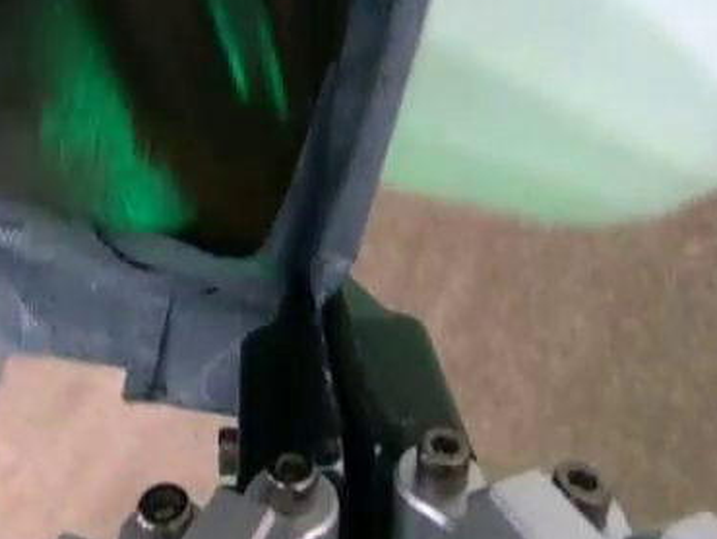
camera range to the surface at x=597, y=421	425 mm
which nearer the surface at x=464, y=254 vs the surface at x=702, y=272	the surface at x=702, y=272
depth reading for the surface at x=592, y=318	453 mm
